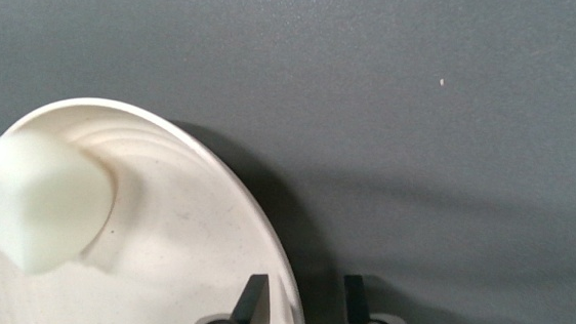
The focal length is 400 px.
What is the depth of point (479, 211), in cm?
14.6
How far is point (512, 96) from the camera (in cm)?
13.7
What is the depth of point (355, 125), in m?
0.157
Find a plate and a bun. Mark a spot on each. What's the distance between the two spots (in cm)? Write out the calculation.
Plate: pixel (198, 224), depth ≈ 17.6 cm
Bun: pixel (44, 203), depth ≈ 15.7 cm
Offset across the image ≈ 5.7 cm
Depth offset = 17.6 - 15.7 = 1.9 cm
Distance = sqrt(offset across the image^2 + depth offset^2) = sqrt(5.7^2 + 1.9^2) = 6.0 cm
